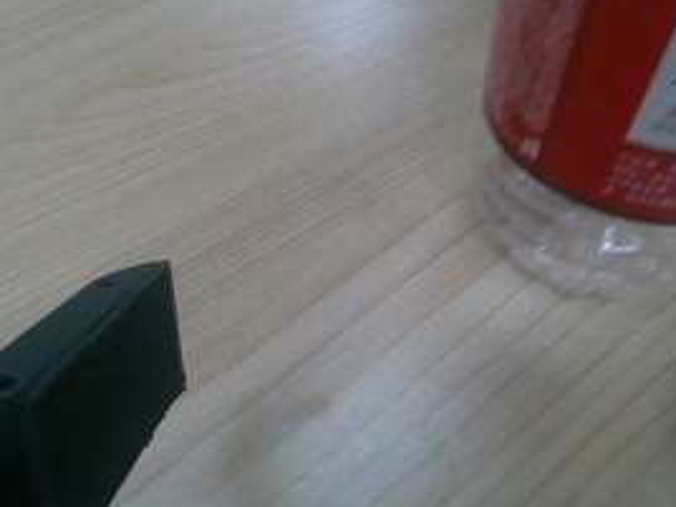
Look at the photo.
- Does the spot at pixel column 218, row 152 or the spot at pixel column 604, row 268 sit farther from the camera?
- The spot at pixel column 218, row 152 lies farther out.
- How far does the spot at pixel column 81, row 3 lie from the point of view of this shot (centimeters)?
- 21.4 cm or so.
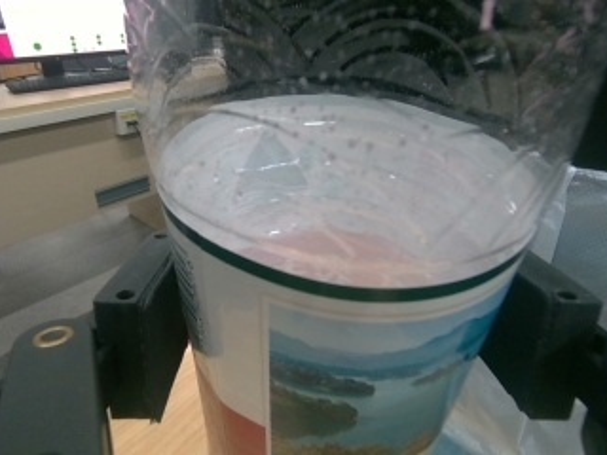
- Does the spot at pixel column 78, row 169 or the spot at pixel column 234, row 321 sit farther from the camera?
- The spot at pixel column 78, row 169 lies farther out.
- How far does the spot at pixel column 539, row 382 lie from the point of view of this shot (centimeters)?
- 7.7 cm or so.
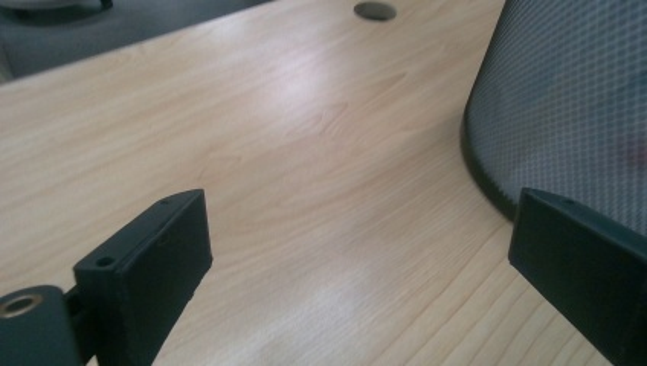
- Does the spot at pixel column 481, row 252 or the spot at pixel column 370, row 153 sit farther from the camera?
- The spot at pixel column 370, row 153 lies farther out.
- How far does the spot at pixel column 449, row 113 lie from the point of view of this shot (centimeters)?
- 27.8 cm or so.
